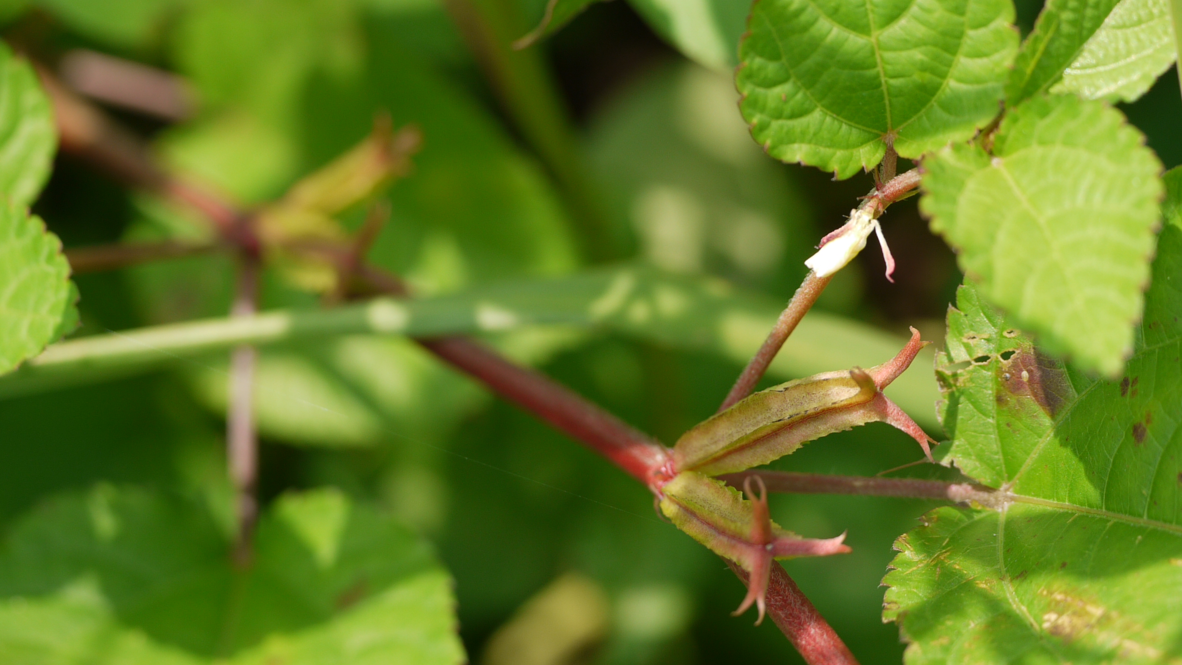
### depth from camera for the green leaf at (875, 30)
Measure in meters. Roughly is fine.
Its depth is about 0.10 meters.

### Tell which is farther away: the seed pod at (799, 419) or the spot at pixel (122, 637).
The spot at pixel (122, 637).

### Of the spot at pixel (170, 560) and the reddish stem branch at (866, 486), is the latter farther from the camera? Return a boolean.
false

### What is the distance between the camera and the reddish leaf stalk at (812, 292)? Measure in meters. Roughly is fine.
Maybe 0.10 meters.

